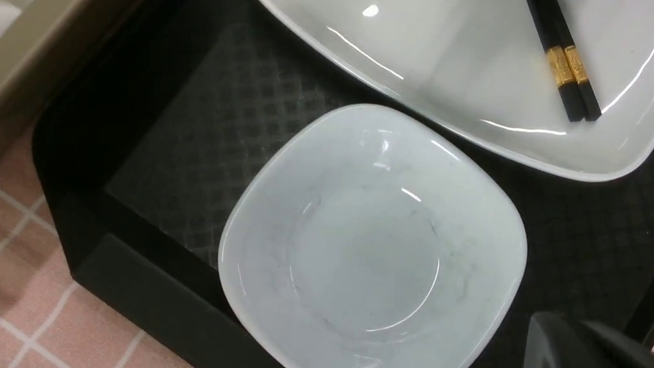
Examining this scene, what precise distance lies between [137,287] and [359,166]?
0.115 metres

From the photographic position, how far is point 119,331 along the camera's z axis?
0.273 metres

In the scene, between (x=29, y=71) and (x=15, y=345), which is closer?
(x=29, y=71)

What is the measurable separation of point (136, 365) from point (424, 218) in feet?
0.502

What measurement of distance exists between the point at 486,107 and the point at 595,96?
58 millimetres

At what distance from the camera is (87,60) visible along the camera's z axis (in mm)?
289

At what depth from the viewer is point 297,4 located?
0.303 metres

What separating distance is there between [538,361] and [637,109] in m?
0.248

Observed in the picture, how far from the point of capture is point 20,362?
26.9cm

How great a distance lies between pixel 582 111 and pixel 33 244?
28.1 cm

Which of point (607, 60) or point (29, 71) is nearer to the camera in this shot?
point (29, 71)

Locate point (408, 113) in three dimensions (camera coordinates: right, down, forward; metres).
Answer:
(0.043, -0.037, 0.301)

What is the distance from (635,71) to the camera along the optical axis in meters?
0.310

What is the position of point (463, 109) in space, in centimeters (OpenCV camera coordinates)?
(7.2, -3.9, 30.1)

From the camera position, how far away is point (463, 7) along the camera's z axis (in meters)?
0.313

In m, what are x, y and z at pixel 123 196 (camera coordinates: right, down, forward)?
(-0.099, 0.006, 0.287)

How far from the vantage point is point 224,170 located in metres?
0.292

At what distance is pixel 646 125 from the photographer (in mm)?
297

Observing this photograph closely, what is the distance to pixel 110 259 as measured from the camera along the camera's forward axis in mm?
255

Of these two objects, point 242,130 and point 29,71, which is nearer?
point 29,71

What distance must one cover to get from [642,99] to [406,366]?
189 mm
